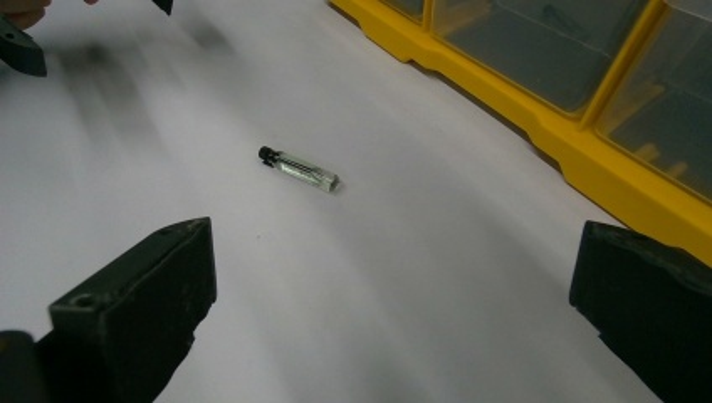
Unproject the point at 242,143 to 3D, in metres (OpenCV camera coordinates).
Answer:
(-0.072, -0.037, 0.234)

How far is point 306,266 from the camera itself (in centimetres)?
18.0

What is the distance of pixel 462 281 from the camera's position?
0.559 feet

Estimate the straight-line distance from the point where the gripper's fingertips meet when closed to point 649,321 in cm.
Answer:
6.6

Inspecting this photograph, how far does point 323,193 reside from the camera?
20.6 cm

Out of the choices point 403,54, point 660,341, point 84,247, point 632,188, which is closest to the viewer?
point 660,341

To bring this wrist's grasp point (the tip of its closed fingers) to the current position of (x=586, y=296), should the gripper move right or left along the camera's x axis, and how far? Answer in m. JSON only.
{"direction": "right", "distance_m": 0.045}

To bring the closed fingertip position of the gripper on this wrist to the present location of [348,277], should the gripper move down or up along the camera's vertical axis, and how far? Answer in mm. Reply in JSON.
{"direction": "down", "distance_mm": 30}

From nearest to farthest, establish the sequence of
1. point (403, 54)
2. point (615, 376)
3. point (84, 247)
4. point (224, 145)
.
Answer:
point (615, 376), point (84, 247), point (224, 145), point (403, 54)

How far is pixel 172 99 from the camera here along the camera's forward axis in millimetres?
266

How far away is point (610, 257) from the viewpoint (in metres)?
0.078

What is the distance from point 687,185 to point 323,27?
27.1 centimetres

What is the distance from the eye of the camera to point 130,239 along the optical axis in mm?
196

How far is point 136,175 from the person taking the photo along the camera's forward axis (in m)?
0.224

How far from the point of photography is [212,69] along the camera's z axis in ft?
0.936

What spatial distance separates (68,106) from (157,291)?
28.3cm

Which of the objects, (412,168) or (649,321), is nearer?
(649,321)

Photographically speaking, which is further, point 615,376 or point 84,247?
point 84,247

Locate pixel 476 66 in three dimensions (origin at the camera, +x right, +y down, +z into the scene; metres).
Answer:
(0.076, -0.084, 0.228)

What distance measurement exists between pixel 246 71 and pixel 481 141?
18.3cm

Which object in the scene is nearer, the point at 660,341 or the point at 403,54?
the point at 660,341

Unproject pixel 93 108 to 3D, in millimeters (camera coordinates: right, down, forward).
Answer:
(-193, -68, 266)

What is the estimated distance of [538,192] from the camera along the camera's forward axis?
19.7 centimetres

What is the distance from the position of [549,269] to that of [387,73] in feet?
0.567

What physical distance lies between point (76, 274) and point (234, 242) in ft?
0.268

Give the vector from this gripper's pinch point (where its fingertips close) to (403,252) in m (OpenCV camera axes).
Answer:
(0.015, 0.019, 0.069)
